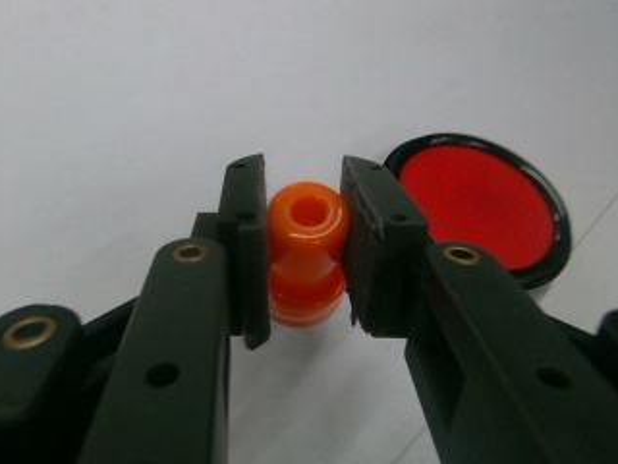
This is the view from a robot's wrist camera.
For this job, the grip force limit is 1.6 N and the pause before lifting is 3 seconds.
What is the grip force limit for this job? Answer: 1.6 N
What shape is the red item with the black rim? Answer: Round, like a disc
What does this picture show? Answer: A dark robotic gripper holds a glossy orange object above a white surface, with a round red item with a black rim nearby.
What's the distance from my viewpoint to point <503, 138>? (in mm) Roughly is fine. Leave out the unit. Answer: 196
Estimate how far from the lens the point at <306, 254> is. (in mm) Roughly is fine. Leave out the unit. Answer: 98
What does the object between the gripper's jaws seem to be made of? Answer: Shiny plastic
